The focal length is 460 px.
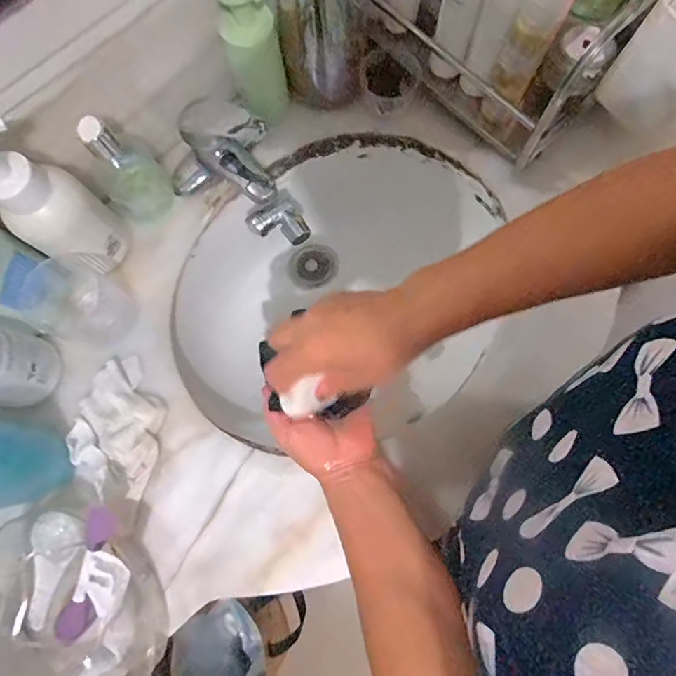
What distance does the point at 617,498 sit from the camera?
9.01 inches

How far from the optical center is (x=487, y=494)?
1.098 ft

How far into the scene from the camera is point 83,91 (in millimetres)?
463

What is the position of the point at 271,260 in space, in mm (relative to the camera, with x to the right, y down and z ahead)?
(-98, -115, 680)

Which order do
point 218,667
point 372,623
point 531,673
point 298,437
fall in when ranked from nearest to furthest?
point 531,673
point 372,623
point 298,437
point 218,667

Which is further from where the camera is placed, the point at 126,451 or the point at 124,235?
the point at 124,235

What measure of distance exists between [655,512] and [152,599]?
438 mm

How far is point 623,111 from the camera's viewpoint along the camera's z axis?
1.562 feet

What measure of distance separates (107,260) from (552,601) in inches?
19.74

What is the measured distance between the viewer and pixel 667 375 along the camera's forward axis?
229mm

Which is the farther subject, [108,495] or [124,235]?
[124,235]

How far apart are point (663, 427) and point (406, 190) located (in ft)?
1.544

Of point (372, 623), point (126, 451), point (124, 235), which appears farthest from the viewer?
point (124, 235)

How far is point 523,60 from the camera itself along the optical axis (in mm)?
454

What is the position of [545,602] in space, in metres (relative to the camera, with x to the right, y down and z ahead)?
(0.098, 0.125, 0.217)

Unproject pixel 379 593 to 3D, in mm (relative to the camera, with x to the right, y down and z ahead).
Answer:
(31, 188, 338)

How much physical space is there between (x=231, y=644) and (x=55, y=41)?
1.232 meters

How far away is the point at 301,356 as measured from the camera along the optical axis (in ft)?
1.117

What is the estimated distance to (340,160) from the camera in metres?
0.615

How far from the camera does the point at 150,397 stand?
1.598 ft

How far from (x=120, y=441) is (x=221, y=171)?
309 millimetres

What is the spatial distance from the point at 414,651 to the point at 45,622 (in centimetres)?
37.4

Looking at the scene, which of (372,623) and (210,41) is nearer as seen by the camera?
(372,623)
